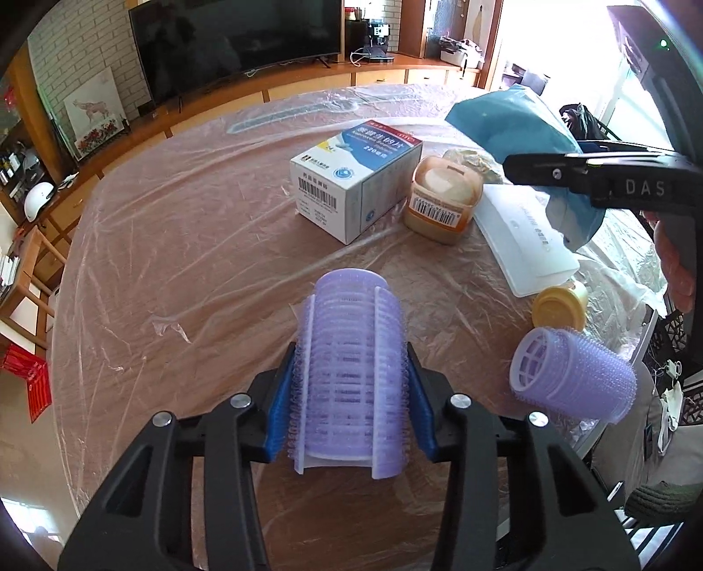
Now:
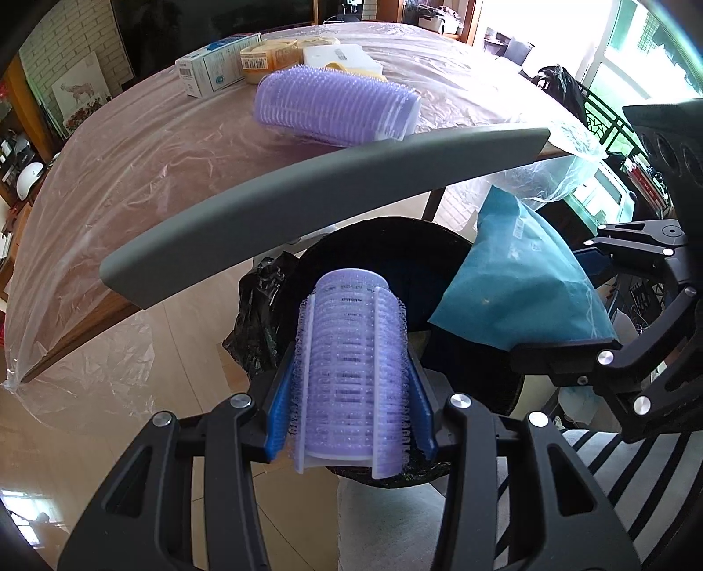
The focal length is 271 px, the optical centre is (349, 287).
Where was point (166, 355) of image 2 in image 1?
hidden
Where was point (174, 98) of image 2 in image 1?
[278, 214]
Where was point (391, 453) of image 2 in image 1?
on the gripper
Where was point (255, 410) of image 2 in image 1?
on the gripper
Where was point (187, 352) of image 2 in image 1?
hidden
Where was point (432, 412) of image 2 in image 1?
on the gripper
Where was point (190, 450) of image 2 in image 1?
on the gripper
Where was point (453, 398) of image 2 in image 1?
on the gripper
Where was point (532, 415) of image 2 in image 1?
on the gripper
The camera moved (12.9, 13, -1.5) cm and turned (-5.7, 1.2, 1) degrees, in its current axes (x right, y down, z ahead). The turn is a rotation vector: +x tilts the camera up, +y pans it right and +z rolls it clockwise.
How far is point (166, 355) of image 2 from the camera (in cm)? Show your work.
Same point in image 1: hidden, so can't triangulate
Estimated depth ≈ 83.0 cm
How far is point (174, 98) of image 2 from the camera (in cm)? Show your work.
Same point in image 1: (278, 214)
Lens distortion: too large to triangulate
Estimated depth ≈ 18.3 cm
